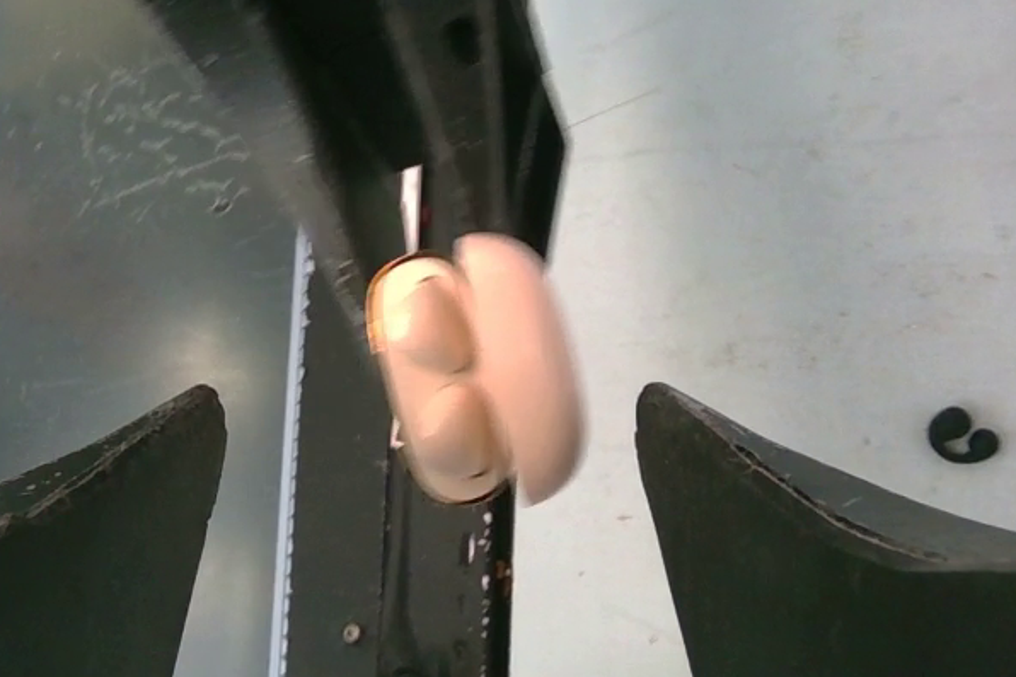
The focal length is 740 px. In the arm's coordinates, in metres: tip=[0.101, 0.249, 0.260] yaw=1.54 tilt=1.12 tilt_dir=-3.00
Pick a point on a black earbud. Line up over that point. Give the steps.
Black earbud: pixel (948, 428)
Spot straight below the gripper: (426, 399)
Offset right in the image ≈ 0.158 m
Offset up in the image ≈ -0.001 m
Image right, in the arm's axes = (cos(yaw), sin(yaw)) = (cos(1.54), sin(1.54)) = (0.031, 1.000)
Image up, in the arm's axes = (-sin(yaw), cos(yaw)) = (-1.000, 0.031)
Move = offset right · image right + offset up · image up = 0.158 · (0.031, 1.000) + (-0.001) · (-1.000, 0.031) = (0.006, 0.158) m
Target = tip + move = (0.101, 0.249) + (0.006, 0.158) = (0.107, 0.407) m
Distance to move = √(0.006² + 0.158²) = 0.158 m
Lined up before moving (within 0.02 m)? 0.158 ≥ 0.02, so no
